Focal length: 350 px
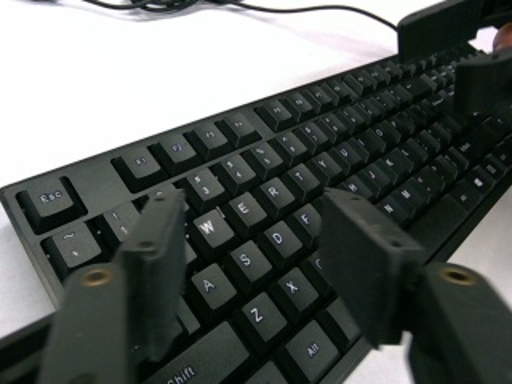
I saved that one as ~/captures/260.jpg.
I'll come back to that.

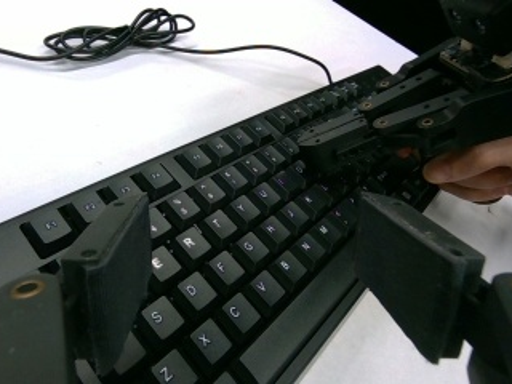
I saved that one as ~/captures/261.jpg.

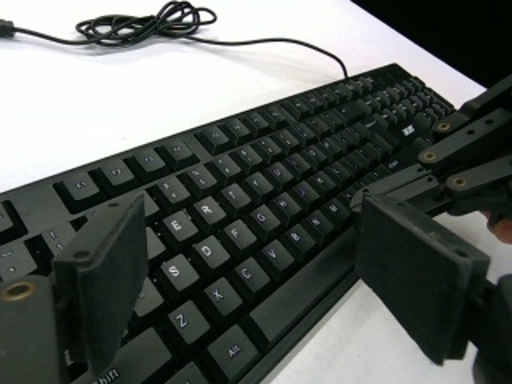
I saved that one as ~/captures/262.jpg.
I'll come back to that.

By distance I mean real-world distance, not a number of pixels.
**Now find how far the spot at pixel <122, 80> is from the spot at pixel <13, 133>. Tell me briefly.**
About 8.9 cm apart.

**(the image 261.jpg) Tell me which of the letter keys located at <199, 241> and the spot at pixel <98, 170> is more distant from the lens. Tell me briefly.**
The spot at pixel <98, 170> is farther.

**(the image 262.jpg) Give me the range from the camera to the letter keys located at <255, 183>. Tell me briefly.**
Maybe 19.9 cm.

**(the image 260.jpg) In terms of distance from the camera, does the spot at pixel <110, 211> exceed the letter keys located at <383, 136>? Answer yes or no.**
No.

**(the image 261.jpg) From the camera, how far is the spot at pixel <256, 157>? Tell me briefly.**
Maybe 21.9 cm.

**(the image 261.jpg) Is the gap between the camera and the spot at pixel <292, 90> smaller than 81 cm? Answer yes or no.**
Yes.

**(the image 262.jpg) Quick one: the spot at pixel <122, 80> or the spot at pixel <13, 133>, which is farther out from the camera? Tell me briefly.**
Looks like the spot at pixel <122, 80>.

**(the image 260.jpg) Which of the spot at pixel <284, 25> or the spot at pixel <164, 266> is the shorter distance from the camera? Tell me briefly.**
the spot at pixel <164, 266>

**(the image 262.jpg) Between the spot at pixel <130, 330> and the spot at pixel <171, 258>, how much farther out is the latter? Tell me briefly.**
2.4 cm.

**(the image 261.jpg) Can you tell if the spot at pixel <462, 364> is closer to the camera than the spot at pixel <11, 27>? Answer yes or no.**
Yes.

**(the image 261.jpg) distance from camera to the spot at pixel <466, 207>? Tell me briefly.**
Roughly 31.0 cm.

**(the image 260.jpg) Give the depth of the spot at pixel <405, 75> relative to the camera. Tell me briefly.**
Looks like 28.0 cm.

